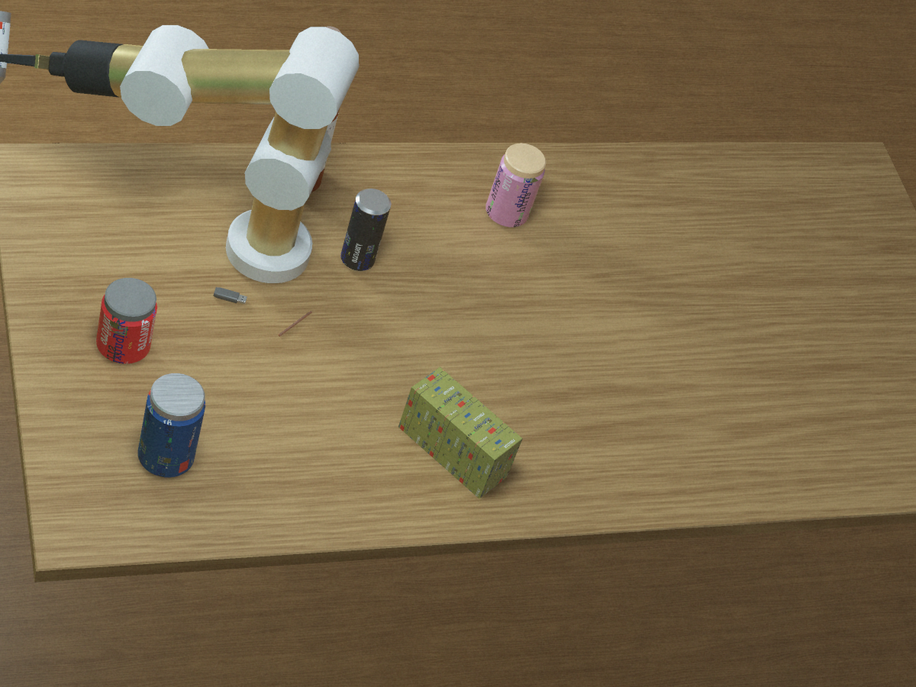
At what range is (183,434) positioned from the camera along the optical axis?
2.677 metres

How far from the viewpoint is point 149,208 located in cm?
305.8

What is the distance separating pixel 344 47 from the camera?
9.100 feet

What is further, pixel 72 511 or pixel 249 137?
pixel 249 137

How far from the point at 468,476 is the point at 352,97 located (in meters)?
1.926

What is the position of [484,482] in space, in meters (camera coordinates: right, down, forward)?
(0.037, 0.193, 2.819)

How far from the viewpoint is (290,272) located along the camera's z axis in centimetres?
300.9

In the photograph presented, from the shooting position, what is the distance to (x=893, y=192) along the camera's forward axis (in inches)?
136.43

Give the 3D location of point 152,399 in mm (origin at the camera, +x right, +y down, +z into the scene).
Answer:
(-400, 73, 2655)

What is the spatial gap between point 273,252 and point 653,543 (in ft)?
4.230

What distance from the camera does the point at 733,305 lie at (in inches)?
126.20

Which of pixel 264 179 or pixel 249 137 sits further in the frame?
pixel 249 137

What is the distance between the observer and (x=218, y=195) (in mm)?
3107

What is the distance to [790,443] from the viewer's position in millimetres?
3047

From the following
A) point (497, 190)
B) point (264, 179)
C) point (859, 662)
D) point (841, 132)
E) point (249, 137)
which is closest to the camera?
point (264, 179)

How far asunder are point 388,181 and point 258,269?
32.3 centimetres

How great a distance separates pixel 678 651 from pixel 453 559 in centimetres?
45.7
